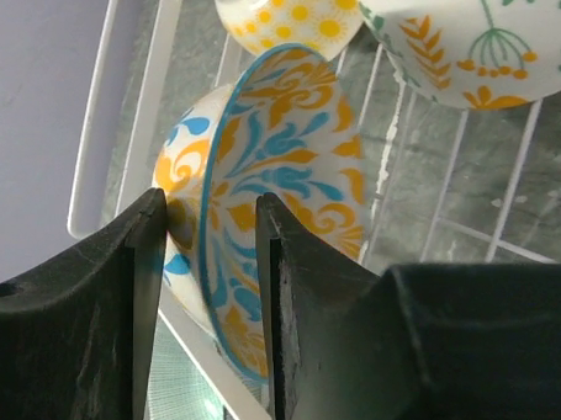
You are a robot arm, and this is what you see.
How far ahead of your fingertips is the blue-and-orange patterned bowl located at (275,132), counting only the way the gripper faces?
53mm.
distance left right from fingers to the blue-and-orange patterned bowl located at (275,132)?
Right 22mm.
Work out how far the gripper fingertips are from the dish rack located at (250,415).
99mm.
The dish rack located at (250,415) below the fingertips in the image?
Yes.
